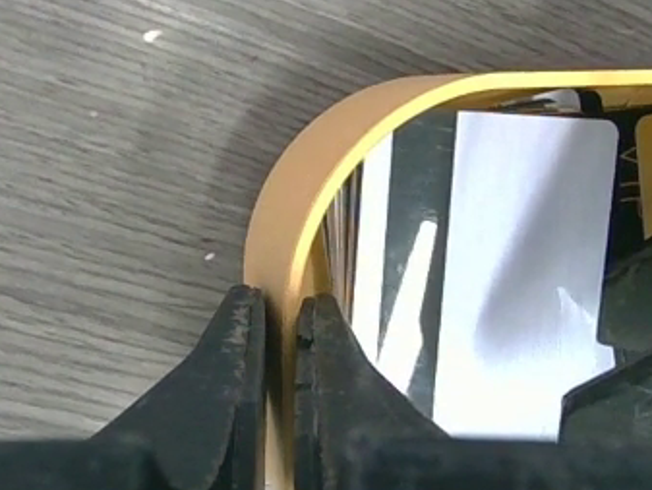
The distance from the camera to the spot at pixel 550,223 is 7 inches.
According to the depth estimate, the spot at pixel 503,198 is 6 inches from the camera.
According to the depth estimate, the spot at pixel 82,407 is 7 inches from the camera.
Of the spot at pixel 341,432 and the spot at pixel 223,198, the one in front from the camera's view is the spot at pixel 341,432.
